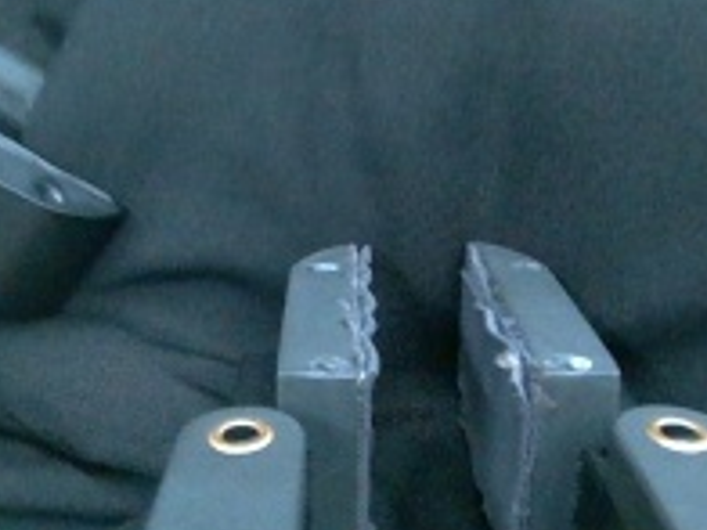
foreground pick, pixel (211, 37) vs pixel (647, 373): pixel (647, 373)
pixel (117, 279) z-depth (centimeters): 11
pixel (117, 70) range from camera (centimeters): 11
depth at pixel (81, 117) (centimeters): 11
